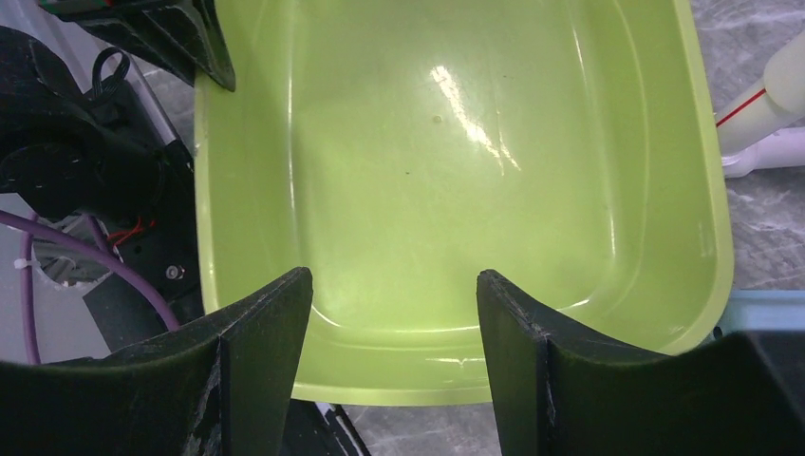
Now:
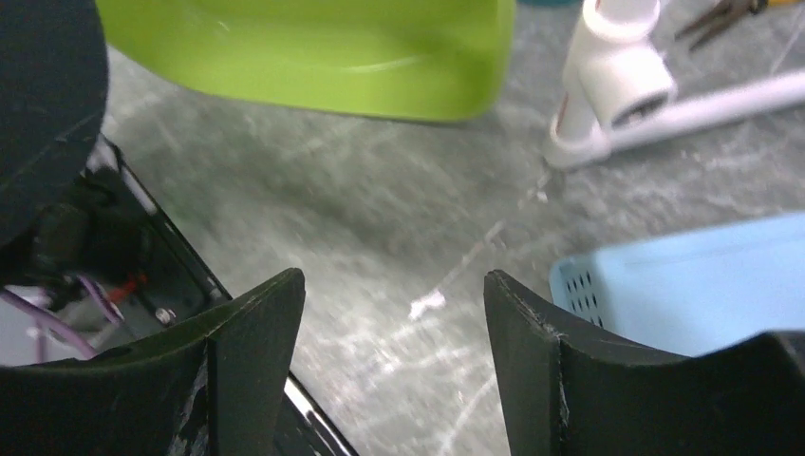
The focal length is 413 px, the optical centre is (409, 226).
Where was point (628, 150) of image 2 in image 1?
[765, 170]
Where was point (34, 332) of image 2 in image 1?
[22, 265]
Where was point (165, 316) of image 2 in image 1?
[174, 273]
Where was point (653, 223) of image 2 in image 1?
[780, 267]
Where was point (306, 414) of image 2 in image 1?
[325, 413]
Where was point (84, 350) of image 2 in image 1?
[78, 294]
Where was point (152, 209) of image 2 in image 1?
[171, 141]
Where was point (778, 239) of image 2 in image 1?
out of view
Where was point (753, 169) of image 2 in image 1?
out of view
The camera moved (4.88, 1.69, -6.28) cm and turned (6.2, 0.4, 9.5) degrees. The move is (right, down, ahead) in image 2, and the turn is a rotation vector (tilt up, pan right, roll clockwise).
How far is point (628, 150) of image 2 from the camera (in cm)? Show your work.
Match in image 1: (765, 170)
Lens distortion: small
Corrected for the turn = (765, 170) rotated by (-6.2, -0.4, -9.5) degrees = (744, 159)
Disparity in x = 744 − 628 = 116 px
Pixels from centre = 744 − 409 = 335 px
Depth = (focal length × move right − pixels from centre × move ahead) / disparity = (413 × 4.88 − 335 × (-6.28)) / 116 = (2015.44 − (-2103.8)) / 116 = 4119.24 / 116 = 35.5 cm
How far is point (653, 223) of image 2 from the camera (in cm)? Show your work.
Match in image 1: (780, 267)
Lens distortion: small
Corrected for the turn = (780, 267) rotated by (-6.2, -0.4, -9.5) degrees = (783, 250)
Disparity in x = 783 − 653 = 130 px
Pixels from centre = 783 − 409 = 374 px
Depth = (focal length × move right − pixels from centre × move ahead) / disparity = (413 × 4.88 − 374 × (-6.28)) / 130 = (2015.44 − (-2348.72)) / 130 = 4364.16 / 130 = 33.6 cm
